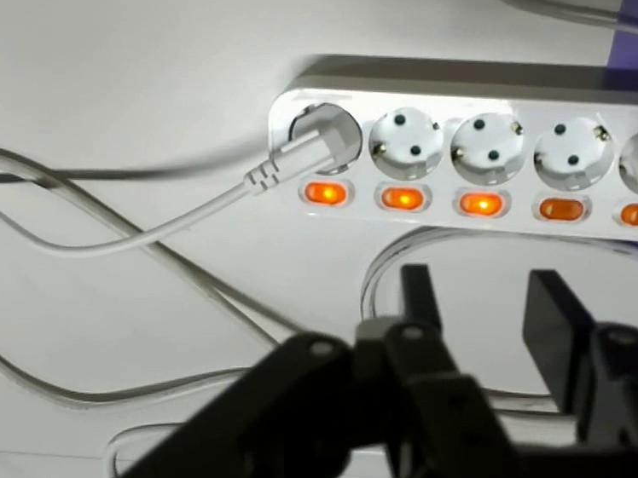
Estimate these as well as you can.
<question>Which sits in front relative to the camera, pixel (609, 115) or pixel (160, 372)?</question>
<answer>Pixel (609, 115)</answer>
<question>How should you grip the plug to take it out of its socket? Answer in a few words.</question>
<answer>By its body, not the cord</answer>
<question>Pixel (609, 115) and pixel (66, 25): distance?</question>
<answer>About 29.7 cm</answer>
<question>How far do you reckon pixel (130, 437) is from the plug at (310, 146)?</question>
<answer>About 30.3 cm</answer>
<question>Quick one: the plug at (310, 146) or pixel (130, 437), which is farther out from the camera?</question>
<answer>Pixel (130, 437)</answer>
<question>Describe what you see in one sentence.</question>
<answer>A white power strip with orange switches lies on a pale surface with one white plug in its leftmost socket, loose cables around it, and my black gripper in the foreground.</answer>
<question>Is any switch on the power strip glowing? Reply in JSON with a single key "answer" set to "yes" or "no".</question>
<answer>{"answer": "yes"}</answer>
